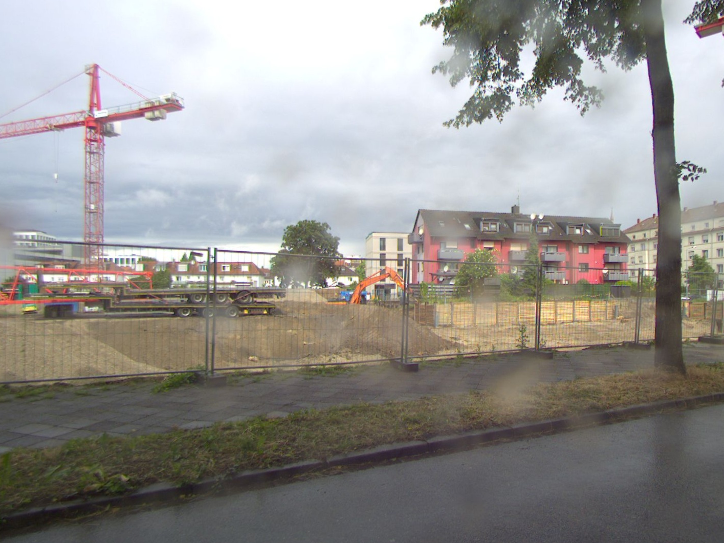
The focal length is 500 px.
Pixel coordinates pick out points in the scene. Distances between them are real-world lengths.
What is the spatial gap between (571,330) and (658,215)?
38072mm

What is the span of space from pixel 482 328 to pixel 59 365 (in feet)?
108

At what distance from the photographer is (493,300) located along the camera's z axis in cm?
5397

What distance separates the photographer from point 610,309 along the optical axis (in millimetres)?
62908

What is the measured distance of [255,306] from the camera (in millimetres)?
33952

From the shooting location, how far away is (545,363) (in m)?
9.32

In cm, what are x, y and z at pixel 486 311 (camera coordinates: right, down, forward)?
(1355, 420, 5353)

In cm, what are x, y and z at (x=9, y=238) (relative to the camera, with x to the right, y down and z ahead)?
(-437, -38, 675)

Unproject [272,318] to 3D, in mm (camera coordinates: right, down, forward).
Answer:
(-5616, 2883, 32616)

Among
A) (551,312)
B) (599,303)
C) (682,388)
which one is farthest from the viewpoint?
(599,303)

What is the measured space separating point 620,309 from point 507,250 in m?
18.0

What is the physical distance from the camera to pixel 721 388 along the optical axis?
720 centimetres

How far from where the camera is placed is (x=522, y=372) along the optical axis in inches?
334

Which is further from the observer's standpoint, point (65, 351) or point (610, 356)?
point (65, 351)

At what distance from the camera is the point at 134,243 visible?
291 inches

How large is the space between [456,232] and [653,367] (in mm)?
65632

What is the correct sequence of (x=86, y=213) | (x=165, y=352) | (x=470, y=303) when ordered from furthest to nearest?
(x=86, y=213) > (x=470, y=303) > (x=165, y=352)

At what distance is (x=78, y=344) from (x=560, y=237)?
233 ft

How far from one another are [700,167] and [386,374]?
5643mm

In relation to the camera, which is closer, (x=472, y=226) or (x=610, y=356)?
(x=610, y=356)

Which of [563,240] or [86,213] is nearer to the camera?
[563,240]

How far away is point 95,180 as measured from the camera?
8313cm

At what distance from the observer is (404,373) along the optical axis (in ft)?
27.6
